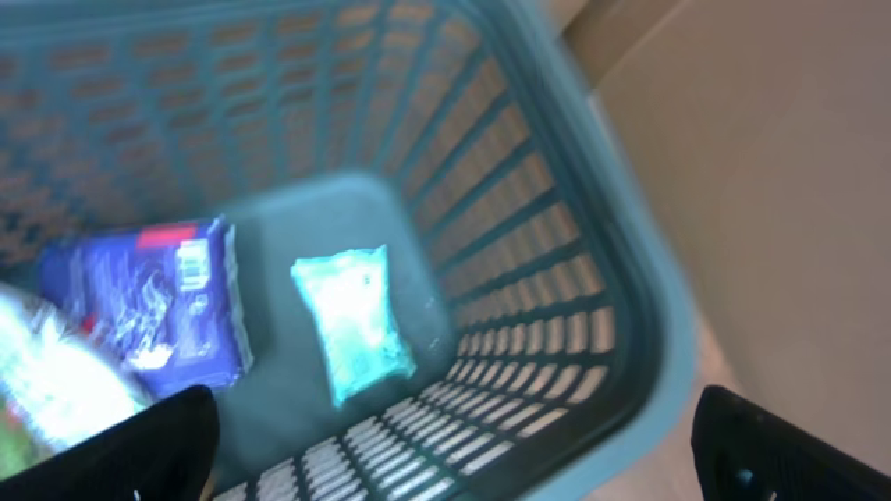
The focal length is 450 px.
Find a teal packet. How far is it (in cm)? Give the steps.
Location: (341, 280)
Endpoints: (337, 255), (378, 381)
Size in the image = sqrt((378 - 337)**2 + (381 - 255)**2) = 133 px
Actual size ~ 12.4 cm
Distance = focal length * actual size / size in the image = 450 * 12.4 / 133 = 42.0 cm
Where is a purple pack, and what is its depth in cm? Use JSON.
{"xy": [141, 283], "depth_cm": 33.0}
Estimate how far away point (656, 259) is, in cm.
23.9
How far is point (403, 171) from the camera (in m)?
0.438
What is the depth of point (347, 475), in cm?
28.7
